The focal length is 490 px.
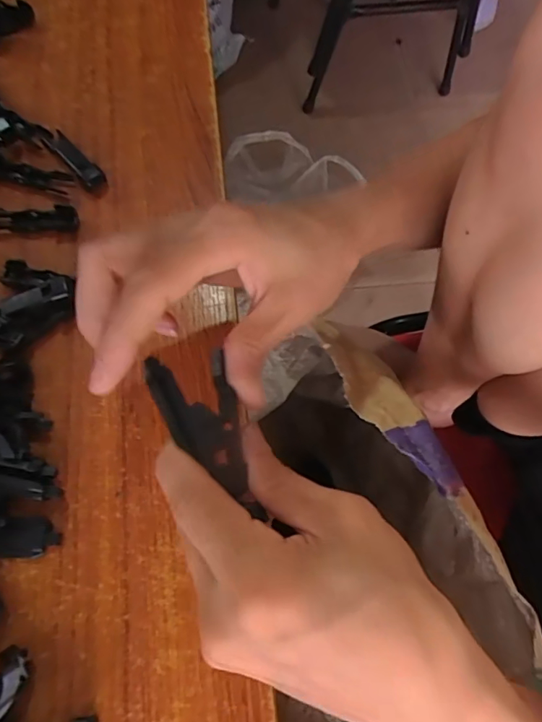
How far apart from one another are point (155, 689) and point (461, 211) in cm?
25.8

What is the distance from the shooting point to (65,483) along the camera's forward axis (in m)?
0.24

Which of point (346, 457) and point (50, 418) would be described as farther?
point (346, 457)

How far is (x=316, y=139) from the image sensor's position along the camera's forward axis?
116.9cm

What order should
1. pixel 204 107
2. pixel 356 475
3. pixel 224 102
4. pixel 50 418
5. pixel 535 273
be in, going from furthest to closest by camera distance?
pixel 224 102
pixel 356 475
pixel 204 107
pixel 50 418
pixel 535 273

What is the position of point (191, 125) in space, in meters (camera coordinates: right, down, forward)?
(-0.054, -0.160, 0.328)

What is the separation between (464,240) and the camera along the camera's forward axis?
0.771 ft

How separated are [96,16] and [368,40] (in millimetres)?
940

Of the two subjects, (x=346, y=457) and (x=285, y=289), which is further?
(x=346, y=457)

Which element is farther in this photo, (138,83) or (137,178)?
(138,83)

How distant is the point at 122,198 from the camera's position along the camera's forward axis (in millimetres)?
304

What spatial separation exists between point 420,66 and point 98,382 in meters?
1.47

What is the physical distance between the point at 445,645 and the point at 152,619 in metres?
0.14

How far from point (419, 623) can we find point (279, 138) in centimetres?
77.7

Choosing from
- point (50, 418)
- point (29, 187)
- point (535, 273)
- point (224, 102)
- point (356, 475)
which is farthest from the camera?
point (224, 102)

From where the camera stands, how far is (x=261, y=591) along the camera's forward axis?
0.447 ft

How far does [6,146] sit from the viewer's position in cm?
31.4

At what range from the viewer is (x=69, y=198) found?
30.2 cm

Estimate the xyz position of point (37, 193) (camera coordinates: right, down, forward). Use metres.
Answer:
(-0.146, -0.105, 0.303)

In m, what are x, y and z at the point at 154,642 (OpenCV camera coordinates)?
(-0.053, 0.128, 0.220)

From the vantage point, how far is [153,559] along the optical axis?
232 mm

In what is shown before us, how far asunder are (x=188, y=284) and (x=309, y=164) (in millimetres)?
744

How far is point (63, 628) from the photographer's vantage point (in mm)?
221
